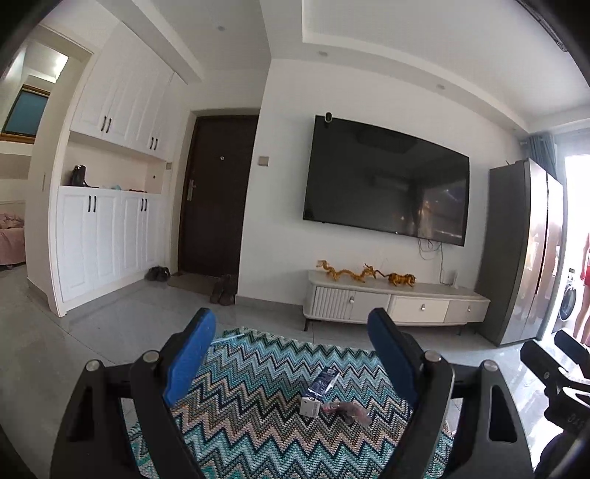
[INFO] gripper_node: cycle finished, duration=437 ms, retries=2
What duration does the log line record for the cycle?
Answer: The log line records a duration of 437 ms.
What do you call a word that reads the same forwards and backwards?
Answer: A word that reads the same both ways is called a palindrome.
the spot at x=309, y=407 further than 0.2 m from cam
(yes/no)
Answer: Yes
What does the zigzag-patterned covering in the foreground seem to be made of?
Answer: It seems to be made of woven or knitted fabric.
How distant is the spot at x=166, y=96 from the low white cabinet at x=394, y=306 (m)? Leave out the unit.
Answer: 3.06
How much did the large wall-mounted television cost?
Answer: The photo can't tell us what the television cost.
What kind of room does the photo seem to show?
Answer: It seems to show a living room in a home.
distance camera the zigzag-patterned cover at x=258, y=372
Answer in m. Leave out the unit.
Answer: 0.50
